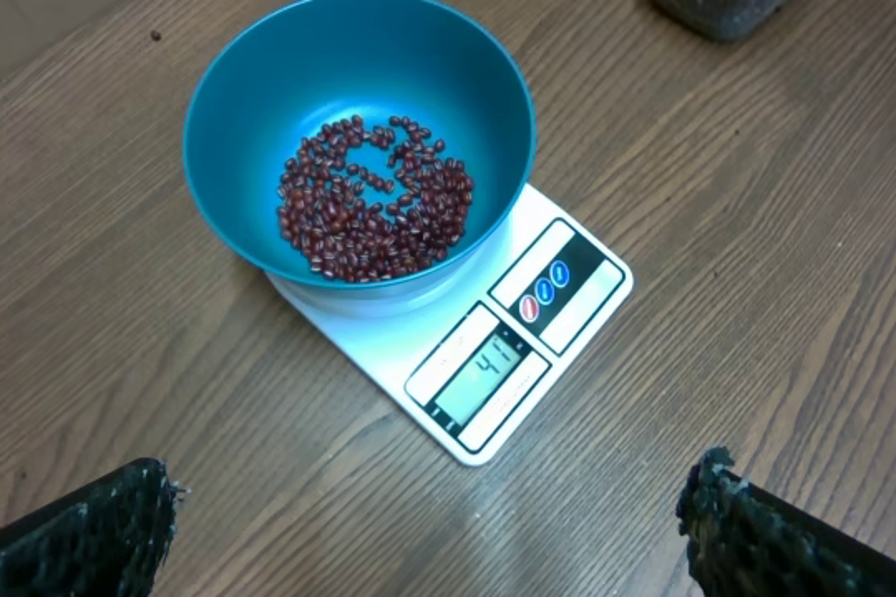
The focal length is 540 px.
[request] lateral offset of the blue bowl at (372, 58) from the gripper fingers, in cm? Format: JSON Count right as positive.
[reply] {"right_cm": -3.7}
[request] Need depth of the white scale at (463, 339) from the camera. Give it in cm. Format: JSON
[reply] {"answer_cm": 30.3}
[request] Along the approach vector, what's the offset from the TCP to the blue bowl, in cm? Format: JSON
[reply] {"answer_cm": 27.2}
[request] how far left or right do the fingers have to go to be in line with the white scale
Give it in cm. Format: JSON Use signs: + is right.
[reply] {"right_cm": 1.6}
